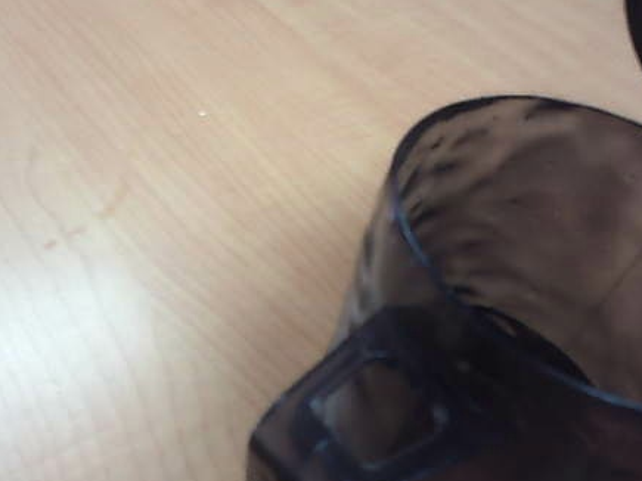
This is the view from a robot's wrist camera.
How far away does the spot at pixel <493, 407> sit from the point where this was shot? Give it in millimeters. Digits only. 88
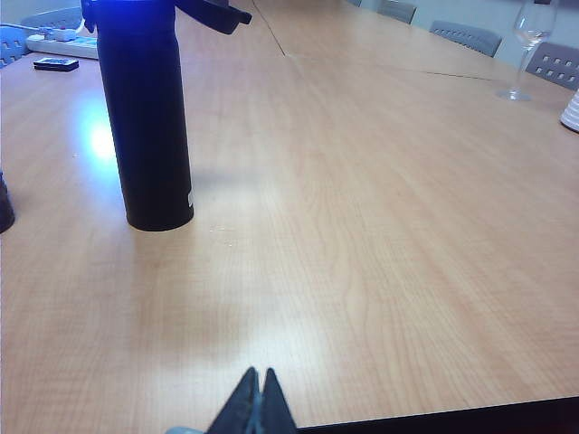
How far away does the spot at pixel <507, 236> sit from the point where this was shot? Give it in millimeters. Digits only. 418
